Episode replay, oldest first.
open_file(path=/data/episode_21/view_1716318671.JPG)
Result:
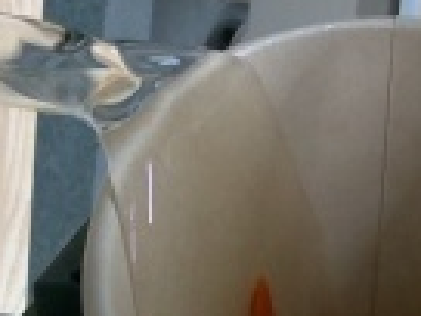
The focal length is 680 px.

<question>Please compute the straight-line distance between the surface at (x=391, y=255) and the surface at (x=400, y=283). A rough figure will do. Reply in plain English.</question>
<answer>8 mm</answer>
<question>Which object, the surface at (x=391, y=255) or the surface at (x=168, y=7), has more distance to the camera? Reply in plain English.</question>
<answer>The surface at (x=168, y=7) lies farther out.</answer>
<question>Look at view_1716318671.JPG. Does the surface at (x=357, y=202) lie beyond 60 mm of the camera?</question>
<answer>Yes.</answer>
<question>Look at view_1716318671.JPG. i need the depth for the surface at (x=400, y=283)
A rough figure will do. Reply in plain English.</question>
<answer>About 132 mm from the camera.</answer>
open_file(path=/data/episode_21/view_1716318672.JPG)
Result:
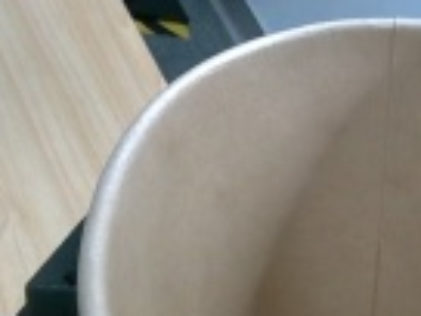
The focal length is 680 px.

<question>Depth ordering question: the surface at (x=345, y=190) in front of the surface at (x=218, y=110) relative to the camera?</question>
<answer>No.</answer>
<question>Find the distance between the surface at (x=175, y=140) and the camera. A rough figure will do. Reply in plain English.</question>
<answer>Around 88 mm.</answer>
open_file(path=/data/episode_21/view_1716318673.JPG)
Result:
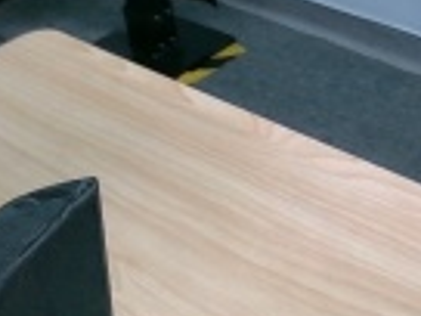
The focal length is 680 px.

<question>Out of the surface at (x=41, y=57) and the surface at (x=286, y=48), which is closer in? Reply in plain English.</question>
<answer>The surface at (x=41, y=57) is closer to the camera.</answer>
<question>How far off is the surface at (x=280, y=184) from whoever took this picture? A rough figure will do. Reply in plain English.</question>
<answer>Somewhere near 483 mm.</answer>
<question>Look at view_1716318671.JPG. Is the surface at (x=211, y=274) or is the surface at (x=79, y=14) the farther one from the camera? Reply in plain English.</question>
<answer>The surface at (x=79, y=14) is deeper.</answer>
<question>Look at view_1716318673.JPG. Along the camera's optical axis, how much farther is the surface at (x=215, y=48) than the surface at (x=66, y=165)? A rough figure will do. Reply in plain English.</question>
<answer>1281 mm.</answer>
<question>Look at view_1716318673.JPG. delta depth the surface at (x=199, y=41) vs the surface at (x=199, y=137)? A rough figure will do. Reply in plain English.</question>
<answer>It's 1301 mm farther away.</answer>
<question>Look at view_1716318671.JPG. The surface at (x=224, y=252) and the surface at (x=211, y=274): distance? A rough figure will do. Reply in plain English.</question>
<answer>I'd say 4 mm.</answer>
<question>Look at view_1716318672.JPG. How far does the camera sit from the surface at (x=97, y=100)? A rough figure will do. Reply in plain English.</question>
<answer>The depth is 527 mm.</answer>
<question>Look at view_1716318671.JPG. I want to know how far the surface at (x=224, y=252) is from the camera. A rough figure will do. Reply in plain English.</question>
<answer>The depth is 98 mm.</answer>
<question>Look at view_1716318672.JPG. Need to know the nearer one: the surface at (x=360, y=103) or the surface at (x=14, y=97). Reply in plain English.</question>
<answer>Closer: the surface at (x=360, y=103)</answer>
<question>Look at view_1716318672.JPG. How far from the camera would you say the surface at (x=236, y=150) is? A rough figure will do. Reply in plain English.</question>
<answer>Its depth is about 97 mm.</answer>
